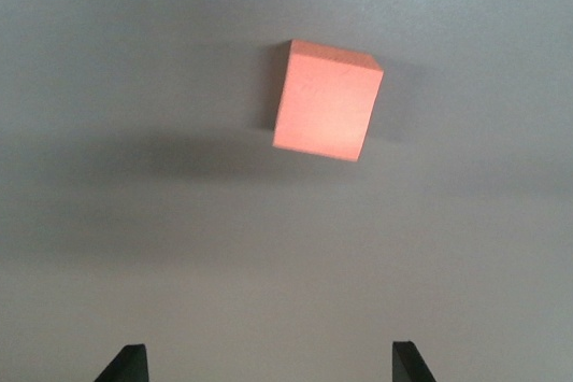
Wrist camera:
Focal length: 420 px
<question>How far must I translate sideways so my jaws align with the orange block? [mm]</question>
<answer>Right by 33 mm</answer>
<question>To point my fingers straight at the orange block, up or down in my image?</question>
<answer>Up</answer>
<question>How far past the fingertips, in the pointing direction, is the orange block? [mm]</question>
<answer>108 mm</answer>
